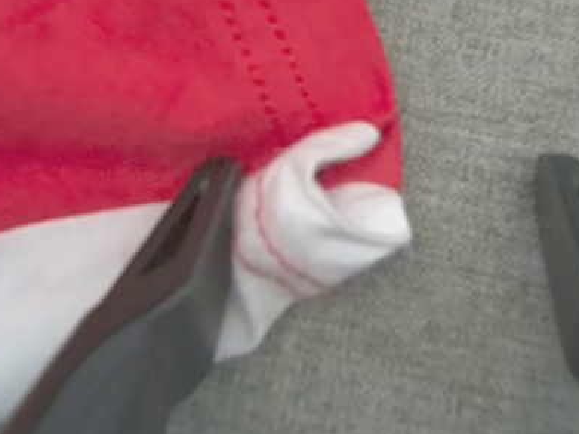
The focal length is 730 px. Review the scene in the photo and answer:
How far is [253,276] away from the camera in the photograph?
9.3 centimetres

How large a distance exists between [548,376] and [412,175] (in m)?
0.030

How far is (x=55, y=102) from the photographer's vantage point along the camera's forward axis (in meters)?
0.096

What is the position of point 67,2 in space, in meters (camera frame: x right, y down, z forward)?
(-0.030, -0.029, 0.099)

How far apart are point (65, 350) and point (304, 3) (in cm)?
5.1

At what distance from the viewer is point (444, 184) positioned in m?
0.096

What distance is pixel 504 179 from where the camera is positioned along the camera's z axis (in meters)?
0.096

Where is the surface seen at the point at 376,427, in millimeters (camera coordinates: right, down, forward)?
(11, 25, 90)

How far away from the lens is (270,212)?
0.088m

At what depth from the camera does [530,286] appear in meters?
0.093

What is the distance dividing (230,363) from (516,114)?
0.050 meters

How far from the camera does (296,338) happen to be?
9.3cm

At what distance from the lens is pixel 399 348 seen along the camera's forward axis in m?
0.092

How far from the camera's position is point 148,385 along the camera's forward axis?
0.078 m

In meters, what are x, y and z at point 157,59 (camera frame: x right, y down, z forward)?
(-0.018, -0.021, 0.098)

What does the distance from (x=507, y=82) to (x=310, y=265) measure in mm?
39

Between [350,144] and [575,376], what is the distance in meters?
0.039
